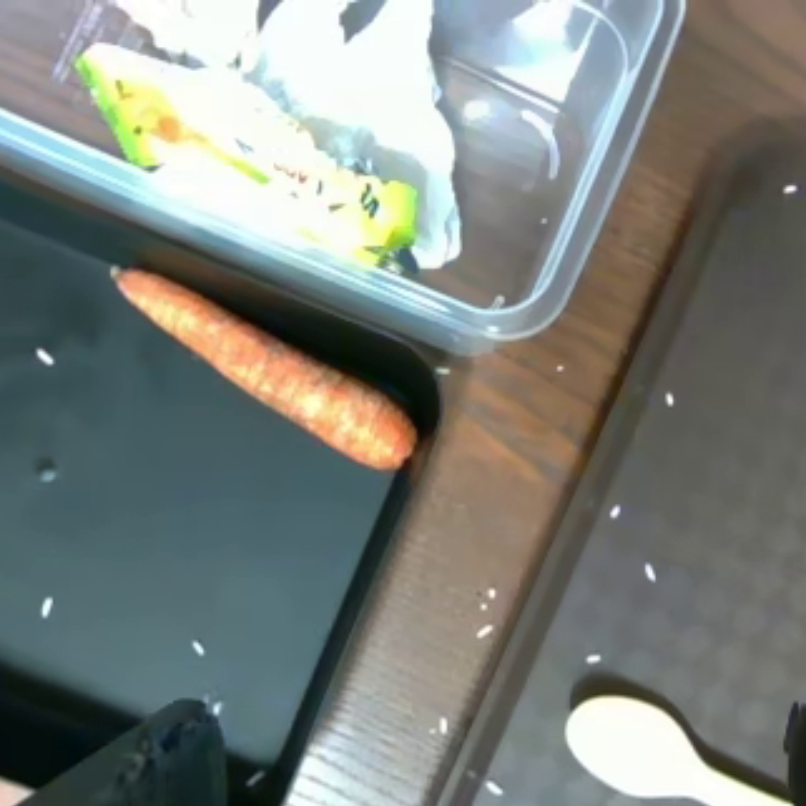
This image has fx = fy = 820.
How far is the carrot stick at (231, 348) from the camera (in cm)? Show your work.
True size ≈ 13.2 cm
Endpoints: (116, 283), (413, 452)
Size in pixels = √((413 − 116)² + (452 − 283)²) = 342 px
Depth = focal length × true size / size in pixels = 820 × 13.2 / 342 = 31.6 cm
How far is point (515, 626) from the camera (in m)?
0.323
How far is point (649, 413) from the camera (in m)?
0.334
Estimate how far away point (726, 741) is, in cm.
32.6
